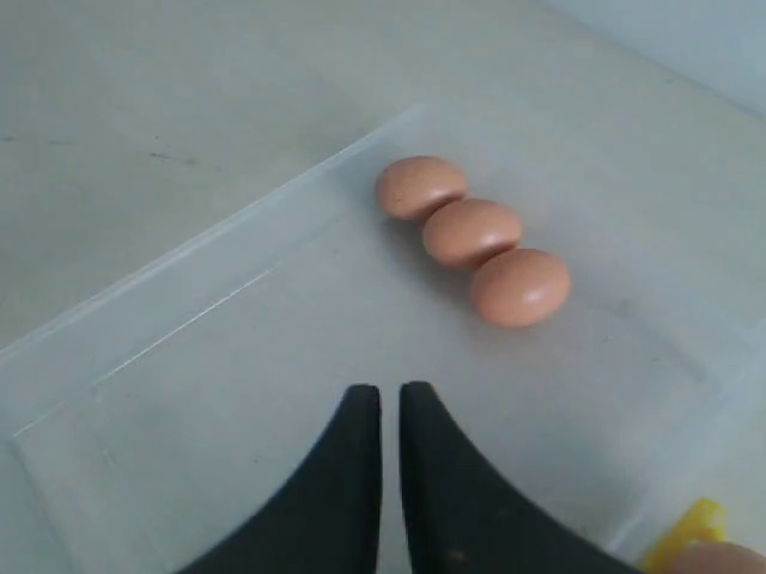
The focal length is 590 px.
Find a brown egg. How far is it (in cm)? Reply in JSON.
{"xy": [520, 287], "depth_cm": 31.6}
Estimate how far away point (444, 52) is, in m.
0.501
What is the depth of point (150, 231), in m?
0.390
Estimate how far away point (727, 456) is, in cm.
31.2
